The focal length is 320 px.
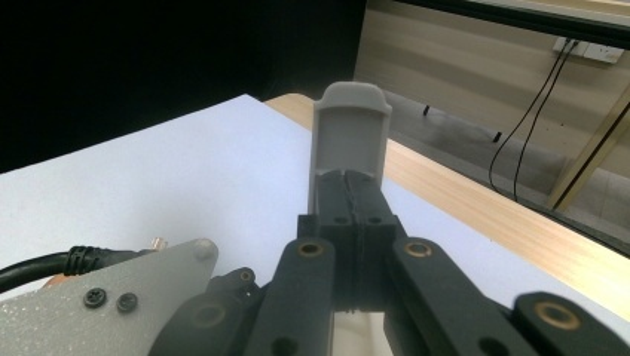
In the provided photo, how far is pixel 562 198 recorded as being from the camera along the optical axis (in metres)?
1.282

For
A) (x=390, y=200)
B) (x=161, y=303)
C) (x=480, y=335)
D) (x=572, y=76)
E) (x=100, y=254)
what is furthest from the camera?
(x=572, y=76)

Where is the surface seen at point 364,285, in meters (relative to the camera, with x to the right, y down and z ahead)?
(0.012, 0.027, 0.079)

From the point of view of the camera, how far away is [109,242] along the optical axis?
0.281 m

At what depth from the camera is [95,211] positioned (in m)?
0.308

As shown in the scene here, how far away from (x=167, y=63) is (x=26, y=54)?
23.0 cm

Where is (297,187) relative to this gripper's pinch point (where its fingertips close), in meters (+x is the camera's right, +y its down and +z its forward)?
(-0.026, 0.004, 0.233)

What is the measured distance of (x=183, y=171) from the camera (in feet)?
1.179

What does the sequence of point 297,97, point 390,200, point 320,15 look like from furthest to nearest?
point 320,15, point 297,97, point 390,200

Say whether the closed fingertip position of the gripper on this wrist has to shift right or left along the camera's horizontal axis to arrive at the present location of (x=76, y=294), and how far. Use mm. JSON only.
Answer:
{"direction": "left", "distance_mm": 56}

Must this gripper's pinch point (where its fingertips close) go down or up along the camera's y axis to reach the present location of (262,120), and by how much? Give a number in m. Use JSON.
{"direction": "up", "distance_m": 0.086}

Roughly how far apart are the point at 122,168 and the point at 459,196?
1.269ft

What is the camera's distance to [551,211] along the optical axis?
52.33 inches

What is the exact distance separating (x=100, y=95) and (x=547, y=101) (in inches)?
53.27

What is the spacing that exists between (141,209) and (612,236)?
1633mm

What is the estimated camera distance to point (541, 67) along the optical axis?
1103 millimetres

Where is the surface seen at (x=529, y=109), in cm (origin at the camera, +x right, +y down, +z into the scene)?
(78.4, -25.0, 116.8)

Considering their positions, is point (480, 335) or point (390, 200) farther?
point (390, 200)

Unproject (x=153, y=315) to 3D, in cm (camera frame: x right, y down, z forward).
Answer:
(-3.3, 2.8, 6.6)

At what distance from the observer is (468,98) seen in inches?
51.81

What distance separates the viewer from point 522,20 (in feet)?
2.563

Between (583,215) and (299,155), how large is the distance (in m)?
1.479

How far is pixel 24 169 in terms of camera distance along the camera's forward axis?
0.351 meters

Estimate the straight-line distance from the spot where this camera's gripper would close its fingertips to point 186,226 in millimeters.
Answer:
227

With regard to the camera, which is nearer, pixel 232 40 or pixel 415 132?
pixel 232 40

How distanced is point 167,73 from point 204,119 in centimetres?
31.7

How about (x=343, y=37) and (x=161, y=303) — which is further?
(x=343, y=37)
